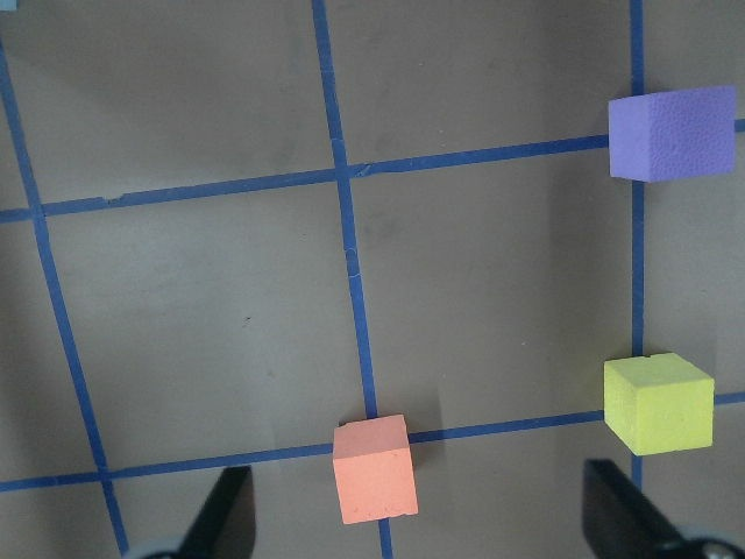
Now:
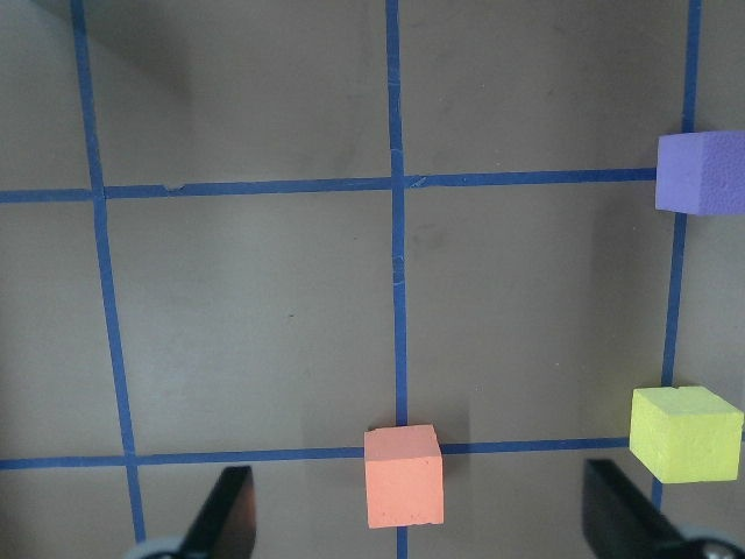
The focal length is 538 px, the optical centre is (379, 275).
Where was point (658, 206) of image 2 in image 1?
[613, 174]
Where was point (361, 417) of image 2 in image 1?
[331, 413]
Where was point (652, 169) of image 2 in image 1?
[604, 136]
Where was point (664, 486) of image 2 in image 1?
[641, 459]
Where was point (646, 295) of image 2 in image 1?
[609, 265]
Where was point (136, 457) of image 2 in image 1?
[110, 471]
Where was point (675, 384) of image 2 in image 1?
[647, 353]
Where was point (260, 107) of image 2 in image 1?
[191, 108]
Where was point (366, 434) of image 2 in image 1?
[335, 430]
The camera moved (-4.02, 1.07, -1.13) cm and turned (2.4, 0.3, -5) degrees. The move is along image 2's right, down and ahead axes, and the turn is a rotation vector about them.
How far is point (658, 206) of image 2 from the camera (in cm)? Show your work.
In image 1: (613, 174)
Lens distortion: small
Corrected for the turn = (613, 174) rotated by (-2.4, -0.3, 5) degrees = (615, 218)
Parallax in x = 615 - 658 = -43 px
Pixels from centre = 615 - 379 = 236 px
Depth = (focal length * move right - pixels from centre * move ahead) / parallax = (538 * (-4.02) - 236 * (-1.13)) / (-43) = (-2162.76 - (-266.68)) / (-43) = -1896.08 / (-43) = 44.1 cm
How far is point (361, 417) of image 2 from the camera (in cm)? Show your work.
In image 1: (331, 413)
Lens distortion: small
Corrected for the turn = (331, 413) rotated by (-2.4, -0.3, 5) degrees = (315, 432)
Parallax in x = 315 - 361 = -46 px
Pixels from centre = 315 - 379 = -64 px
Depth = (focal length * move right - pixels from centre * move ahead) / parallax = (538 * (-4.02) - (-64) * (-1.13)) / (-46) = (-2162.76 - 72.32) / (-46) = -2235.08 / (-46) = 48.6 cm
